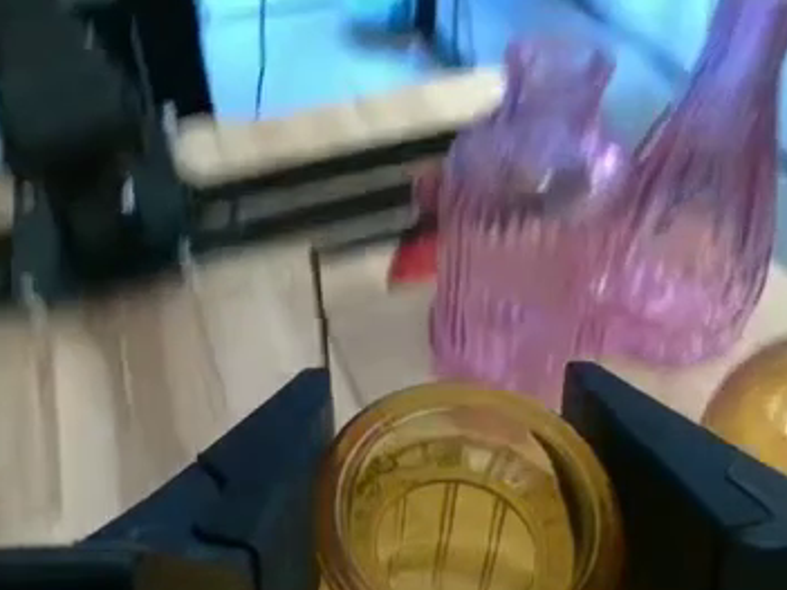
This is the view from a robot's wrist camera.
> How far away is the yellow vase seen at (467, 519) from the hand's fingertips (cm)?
2.2 cm.
